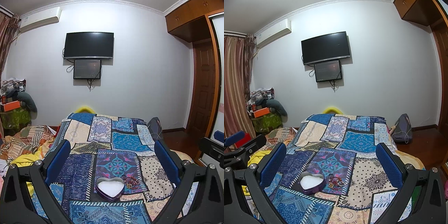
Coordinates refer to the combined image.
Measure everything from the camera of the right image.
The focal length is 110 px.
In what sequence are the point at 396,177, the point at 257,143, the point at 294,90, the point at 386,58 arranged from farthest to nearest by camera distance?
the point at 294,90, the point at 386,58, the point at 257,143, the point at 396,177

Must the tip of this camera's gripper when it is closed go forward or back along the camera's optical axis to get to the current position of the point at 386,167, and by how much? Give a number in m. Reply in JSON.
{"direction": "back", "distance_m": 0.037}

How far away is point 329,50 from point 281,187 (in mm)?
1634

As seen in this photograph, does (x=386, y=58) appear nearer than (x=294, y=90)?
Yes

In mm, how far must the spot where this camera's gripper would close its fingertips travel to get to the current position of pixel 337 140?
655

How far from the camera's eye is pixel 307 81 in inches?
64.86

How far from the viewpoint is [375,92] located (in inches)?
59.93

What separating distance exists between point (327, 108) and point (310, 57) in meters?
0.867

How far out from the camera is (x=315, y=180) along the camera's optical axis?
323 mm

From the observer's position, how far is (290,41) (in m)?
1.488

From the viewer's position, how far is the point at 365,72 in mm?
1465

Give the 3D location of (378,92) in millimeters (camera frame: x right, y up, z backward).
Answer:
(652, 297, -1510)

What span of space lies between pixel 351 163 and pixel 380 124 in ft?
1.802

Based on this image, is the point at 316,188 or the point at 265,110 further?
the point at 265,110

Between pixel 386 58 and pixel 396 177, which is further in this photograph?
pixel 386 58

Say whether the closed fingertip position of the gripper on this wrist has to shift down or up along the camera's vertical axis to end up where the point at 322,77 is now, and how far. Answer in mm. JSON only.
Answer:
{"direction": "up", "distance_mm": 556}

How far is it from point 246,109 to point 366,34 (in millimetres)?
2449

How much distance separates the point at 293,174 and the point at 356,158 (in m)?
0.300

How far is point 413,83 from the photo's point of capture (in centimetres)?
135.1

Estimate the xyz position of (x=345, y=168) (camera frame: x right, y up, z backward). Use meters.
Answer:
(0.045, -0.239, -0.407)

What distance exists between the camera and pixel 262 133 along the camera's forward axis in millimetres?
1546

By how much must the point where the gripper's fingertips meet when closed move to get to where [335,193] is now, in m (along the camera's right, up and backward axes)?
(0.009, -0.248, -0.170)

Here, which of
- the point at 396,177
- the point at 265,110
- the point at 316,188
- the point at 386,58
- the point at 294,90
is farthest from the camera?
the point at 294,90

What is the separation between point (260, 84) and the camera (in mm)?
1802

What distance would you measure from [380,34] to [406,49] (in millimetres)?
499

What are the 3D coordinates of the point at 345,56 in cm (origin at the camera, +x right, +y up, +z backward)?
(14.1, 79.4, -138.6)

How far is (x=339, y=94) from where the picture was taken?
162.6cm
